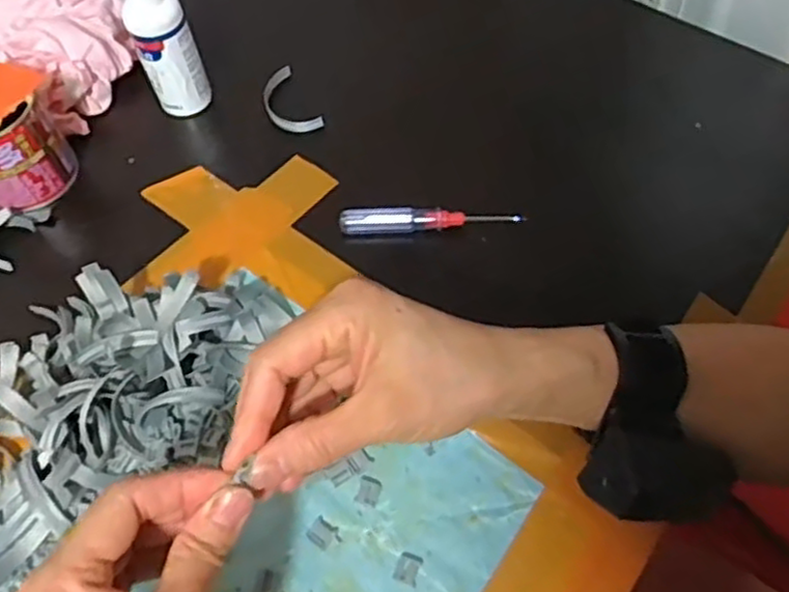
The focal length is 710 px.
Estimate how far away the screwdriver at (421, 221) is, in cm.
47.3
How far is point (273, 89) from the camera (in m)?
0.54
